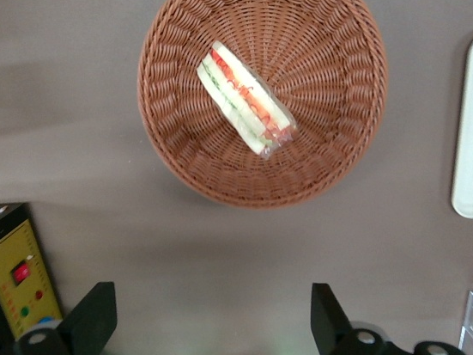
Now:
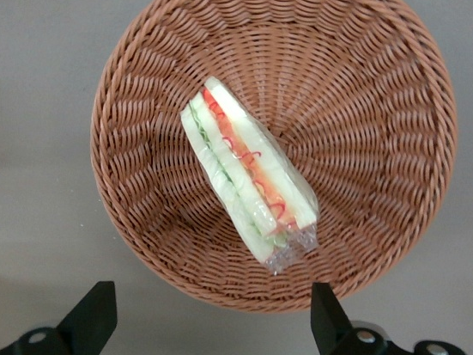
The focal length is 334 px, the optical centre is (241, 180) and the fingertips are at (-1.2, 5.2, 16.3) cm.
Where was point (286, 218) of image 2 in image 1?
[271, 125]
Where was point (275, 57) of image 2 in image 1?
[260, 23]
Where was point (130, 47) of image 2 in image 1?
[161, 24]
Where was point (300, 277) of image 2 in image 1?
[290, 182]
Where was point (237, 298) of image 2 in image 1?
[246, 200]
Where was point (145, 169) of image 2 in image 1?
[174, 113]
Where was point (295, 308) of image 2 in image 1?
[288, 203]
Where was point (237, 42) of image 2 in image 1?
[232, 15]
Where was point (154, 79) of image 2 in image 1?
[176, 46]
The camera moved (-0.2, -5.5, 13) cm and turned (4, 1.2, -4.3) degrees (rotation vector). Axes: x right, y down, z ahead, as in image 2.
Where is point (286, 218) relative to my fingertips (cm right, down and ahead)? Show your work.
In image 1: (271, 125)
Lens distortion: small
Corrected for the turn = (271, 125) rotated by (-4, -1.2, 4.3) degrees = (267, 151)
Shift in y = 151 - 218 = -67 px
Pixels from centre = 151 - 180 = -29 px
Depth = (focal length * move down - pixels from centre * move ahead) / shift = (334 * (-5.5) - (-29) * 13) / (-67) = (-1837 - (-377)) / (-67) = -1460 / (-67) = 21.8 cm
Right of the camera = (x - centre x) * depth / focal length = (286 - 241) * 21.8 / 334 = 2.9 cm
Down from the camera = (y - centre y) * depth / focal length = (218 - 180) * 21.8 / 334 = 2.5 cm
From the fingertips = (right, down, depth) - fingertips = (2.9, 2.5, 21.8) - (-1.2, 5.2, 16.3) = (4.1, -2.7, 5.5) cm
Is that point where the fingertips would close? no
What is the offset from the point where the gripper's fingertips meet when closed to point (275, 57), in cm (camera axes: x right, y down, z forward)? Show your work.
In image 1: (260, 23)
Lens distortion: small
Corrected for the turn = (260, 23) rotated by (-4, -1.2, 4.3) degrees = (263, 52)
Shift in x = 263 - 275 = -12 px
Pixels from centre = 263 - 241 = 22 px
Depth = (focal length * move right - pixels from centre * move ahead) / shift = (334 * (-0.2) - 22 * 13) / (-12) = (-66.8 - 286) / (-12) = -352.8 / (-12) = 29.4 cm
Right of the camera = (x - centre x) * depth / focal length = (275 - 241) * 29.4 / 334 = 3.0 cm
Down from the camera = (y - centre y) * depth / focal length = (57 - 180) * 29.4 / 334 = -10.8 cm
From the fingertips = (right, down, depth) - fingertips = (3.0, -10.8, 29.4) - (-1.2, 5.2, 16.3) = (4.2, -16.0, 13.1) cm
Is that point where the fingertips would close? no
